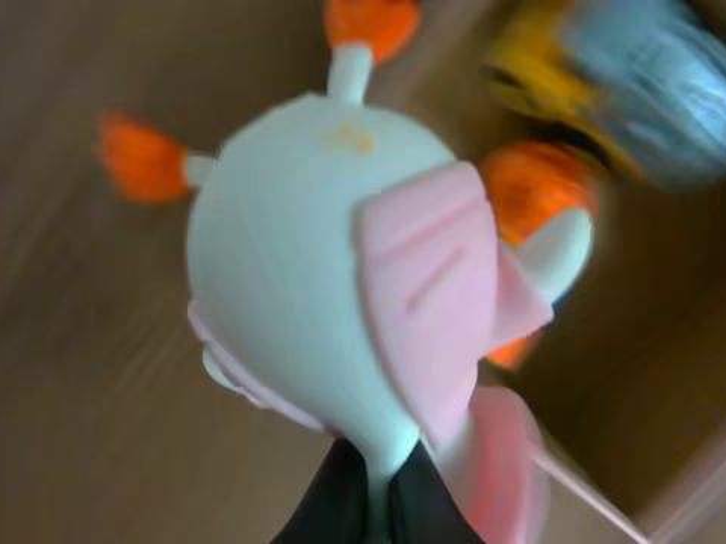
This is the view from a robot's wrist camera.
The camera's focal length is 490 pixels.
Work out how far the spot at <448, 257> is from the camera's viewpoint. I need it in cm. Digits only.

9.5

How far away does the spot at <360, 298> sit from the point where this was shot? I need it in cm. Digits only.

8.8

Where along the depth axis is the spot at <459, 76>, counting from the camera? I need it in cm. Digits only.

25.4

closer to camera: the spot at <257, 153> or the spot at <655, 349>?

spot at <257, 153>

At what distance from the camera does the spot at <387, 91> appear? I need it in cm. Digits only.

25.7

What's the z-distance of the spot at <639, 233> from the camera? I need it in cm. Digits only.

25.8

